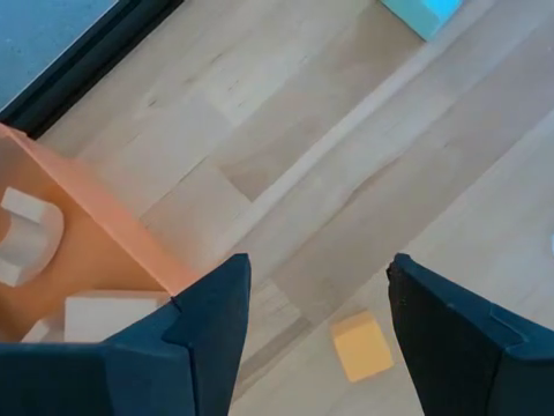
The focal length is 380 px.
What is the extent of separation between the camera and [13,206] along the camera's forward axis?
0.256 meters

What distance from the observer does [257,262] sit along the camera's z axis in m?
0.268

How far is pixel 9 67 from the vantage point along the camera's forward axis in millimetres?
303

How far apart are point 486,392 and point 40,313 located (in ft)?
1.000

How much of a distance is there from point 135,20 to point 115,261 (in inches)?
7.12

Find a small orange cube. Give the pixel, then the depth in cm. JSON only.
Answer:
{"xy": [359, 346], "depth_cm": 23.0}

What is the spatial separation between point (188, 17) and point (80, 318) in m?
0.231

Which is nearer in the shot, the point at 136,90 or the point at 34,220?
the point at 34,220

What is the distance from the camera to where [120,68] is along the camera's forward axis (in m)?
0.291

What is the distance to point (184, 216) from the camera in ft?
0.904

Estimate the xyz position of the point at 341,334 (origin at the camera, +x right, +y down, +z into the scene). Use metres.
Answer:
(0.040, 0.079, 0.232)

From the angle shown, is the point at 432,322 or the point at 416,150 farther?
the point at 416,150

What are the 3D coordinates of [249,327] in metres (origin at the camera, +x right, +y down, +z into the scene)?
(-0.019, 0.084, 0.263)

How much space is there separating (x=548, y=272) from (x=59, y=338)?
32.7 cm

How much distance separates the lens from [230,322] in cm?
8.3

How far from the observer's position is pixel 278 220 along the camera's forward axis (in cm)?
26.9

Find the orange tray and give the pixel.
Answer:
[100,231]

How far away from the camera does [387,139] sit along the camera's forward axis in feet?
0.877
